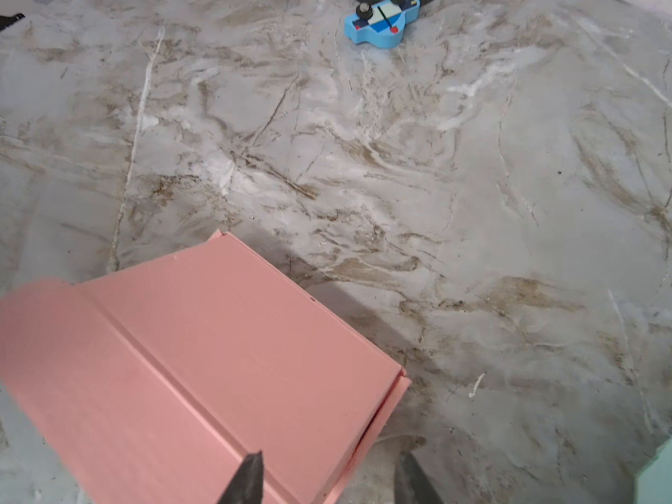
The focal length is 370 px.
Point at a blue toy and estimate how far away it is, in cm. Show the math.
Pixel: (378, 24)
Edge pixels: (347, 36), (418, 9)
Size in the image = sqrt((418 - 347)**2 + (36 - 9)**2) = 76 px
Physical size ~ 7.7 cm
Depth = focal length * physical size / size in the image = 370 * 7.7 / 76 = 37.5 cm
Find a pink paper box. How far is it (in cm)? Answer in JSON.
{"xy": [171, 366], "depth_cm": 15.7}
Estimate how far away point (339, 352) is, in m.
0.203
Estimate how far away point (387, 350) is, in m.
0.254
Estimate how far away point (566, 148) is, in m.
0.309
